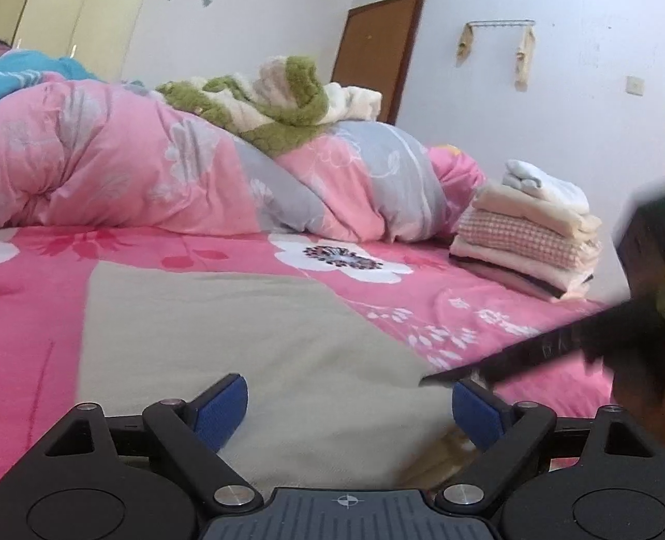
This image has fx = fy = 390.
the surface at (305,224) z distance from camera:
70.1 cm
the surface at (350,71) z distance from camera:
265.8 cm
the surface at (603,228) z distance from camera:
134.8 cm
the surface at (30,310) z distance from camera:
24.1 cm
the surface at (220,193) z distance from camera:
59.2 cm
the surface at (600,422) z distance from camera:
7.5 cm
